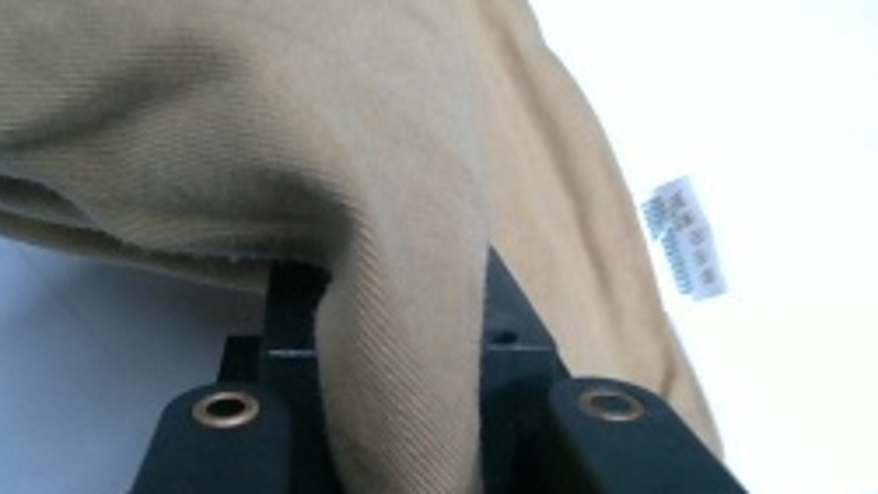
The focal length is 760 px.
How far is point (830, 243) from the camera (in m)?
0.21
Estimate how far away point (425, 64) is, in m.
0.09
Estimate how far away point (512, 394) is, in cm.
8.7
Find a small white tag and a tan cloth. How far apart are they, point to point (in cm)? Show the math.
Small white tag: at (676, 229), depth ≈ 20.1 cm
Tan cloth: at (204, 99), depth ≈ 7.6 cm
Gap in the image plane ≈ 10.4 cm
Depth gap = 20.1 - 7.6 = 12.5 cm
Total distance = √(gap in the image plane² + depth gap²) = √(10.4² + 12.5²) = 16.3 cm
